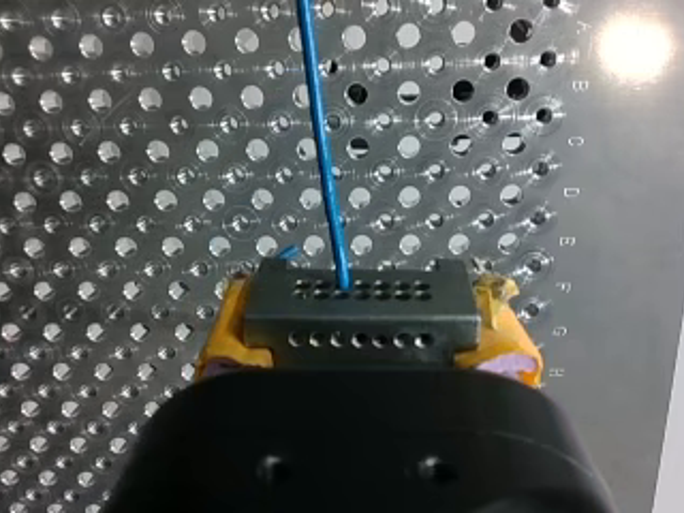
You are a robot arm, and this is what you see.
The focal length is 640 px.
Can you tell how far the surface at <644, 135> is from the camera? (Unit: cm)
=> About 26.1 cm.
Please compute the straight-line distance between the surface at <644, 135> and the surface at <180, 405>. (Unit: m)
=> About 0.237 m.
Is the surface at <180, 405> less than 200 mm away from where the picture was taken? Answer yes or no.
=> Yes.
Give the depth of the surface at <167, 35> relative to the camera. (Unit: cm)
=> About 25.2 cm.
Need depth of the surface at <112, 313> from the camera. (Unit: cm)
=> About 29.3 cm.
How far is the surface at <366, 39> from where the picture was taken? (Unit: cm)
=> About 25.8 cm.
